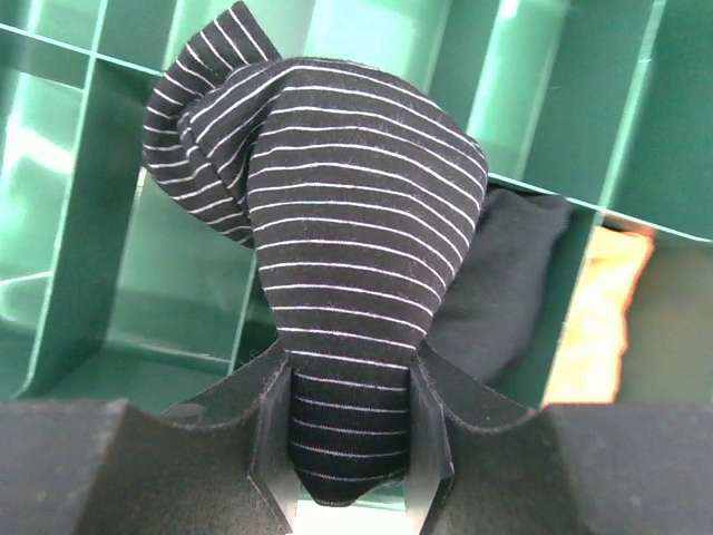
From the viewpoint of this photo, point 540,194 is 0.175 m away.
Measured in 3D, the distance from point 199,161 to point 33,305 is 0.140 m.
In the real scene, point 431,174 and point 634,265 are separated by 0.133 m, point to point.
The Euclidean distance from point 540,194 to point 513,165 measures 0.054 m.
